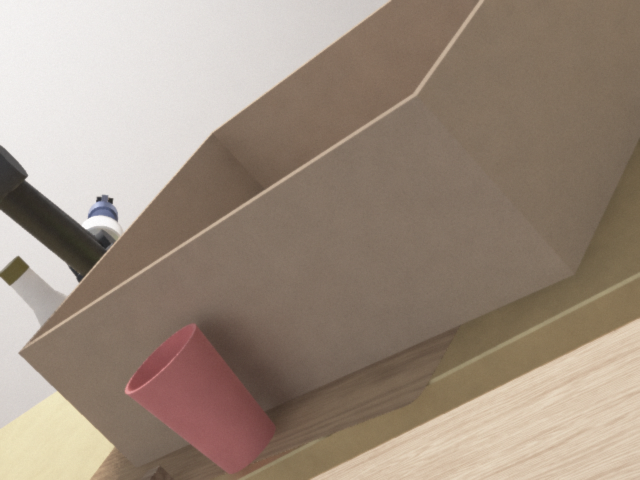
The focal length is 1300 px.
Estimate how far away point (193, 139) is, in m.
4.813
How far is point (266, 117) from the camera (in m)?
1.496
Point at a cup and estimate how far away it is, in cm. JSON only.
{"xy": [202, 400], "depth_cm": 106.9}
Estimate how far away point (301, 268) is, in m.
1.030
